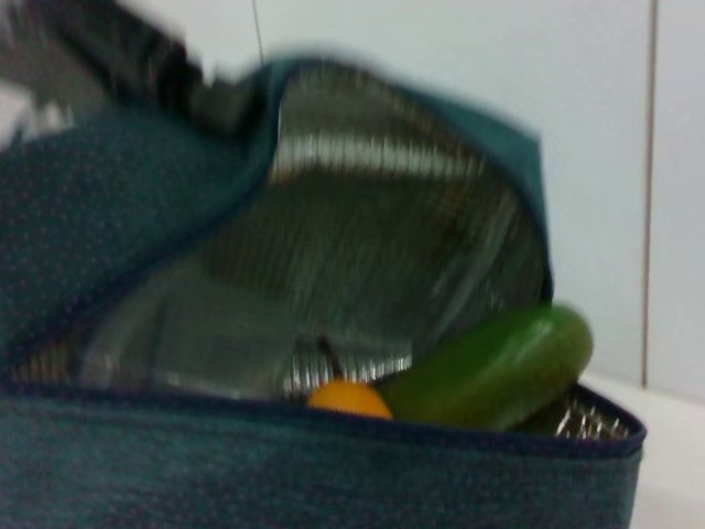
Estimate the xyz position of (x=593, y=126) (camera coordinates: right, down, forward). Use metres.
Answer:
(0.131, -0.079, 0.379)

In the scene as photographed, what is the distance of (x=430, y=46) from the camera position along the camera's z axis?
0.447m

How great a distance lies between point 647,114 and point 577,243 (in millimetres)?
91

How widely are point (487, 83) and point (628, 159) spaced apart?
0.102 m

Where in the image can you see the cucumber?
(496, 365)

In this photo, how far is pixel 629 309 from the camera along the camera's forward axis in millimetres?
405

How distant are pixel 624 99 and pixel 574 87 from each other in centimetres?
3.0

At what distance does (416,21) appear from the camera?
17.67 inches

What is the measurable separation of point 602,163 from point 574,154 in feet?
0.058

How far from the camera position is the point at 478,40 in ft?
1.367

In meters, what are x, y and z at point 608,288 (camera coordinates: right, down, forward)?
(0.151, 0.013, 0.409)

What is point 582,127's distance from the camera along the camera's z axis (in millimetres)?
384

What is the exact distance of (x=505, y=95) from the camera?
0.415 meters

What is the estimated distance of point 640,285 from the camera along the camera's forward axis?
394mm

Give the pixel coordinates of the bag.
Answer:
(277, 464)

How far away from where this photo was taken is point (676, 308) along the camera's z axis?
0.383 meters
